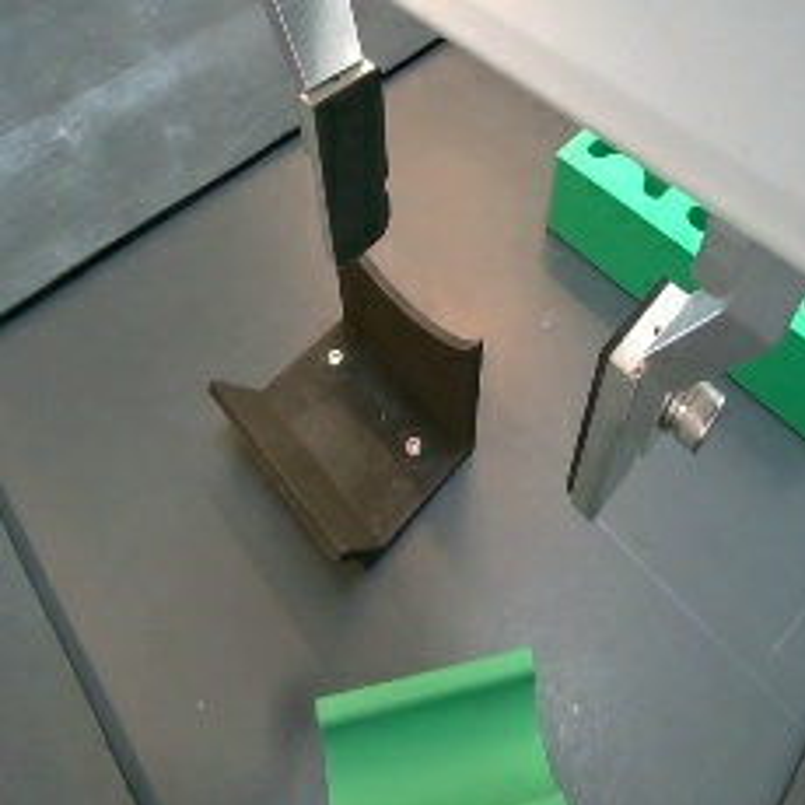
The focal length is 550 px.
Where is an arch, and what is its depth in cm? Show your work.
Location: (439, 771)
Endpoints: (331, 798), (545, 746)
Size in the image = √((545 - 331)² + (798 - 746)²) = 220 px
Actual size ≈ 9.9 cm
Depth = focal length × actual size / size in the image = 550 × 9.9 / 220 = 24.8 cm
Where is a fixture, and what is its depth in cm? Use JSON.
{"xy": [351, 428], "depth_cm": 34.2}
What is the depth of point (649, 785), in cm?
26.1
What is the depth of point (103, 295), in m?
0.401
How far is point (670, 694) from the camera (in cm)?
28.0
